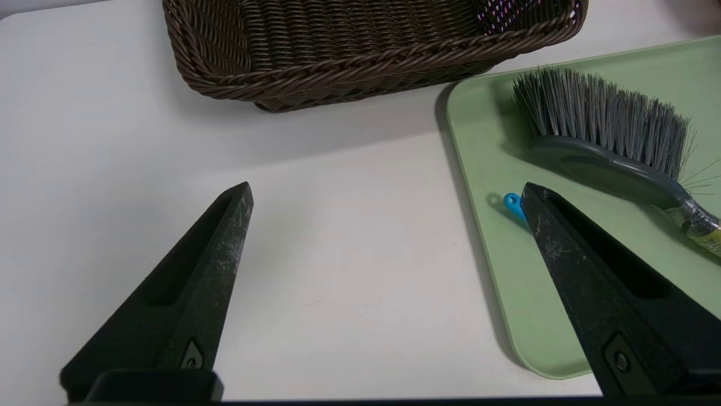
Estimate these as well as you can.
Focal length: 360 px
how about the spot at 574,27, is it farther than 0.2 m from the camera
Answer: Yes.
Which is the closer of the two, the spot at 672,358 or the spot at 229,163?
Answer: spot at 672,358
If I'm looking through this camera, how far away is the spot at 61,106 (metres)? Digits only.
Answer: 0.348
Give the depth of the spot at 472,238 relative to the camera. Use metres. Digits only.
Answer: 0.317
Camera distance of the spot at 137,79 (metres)? Digits only.
Answer: 0.357
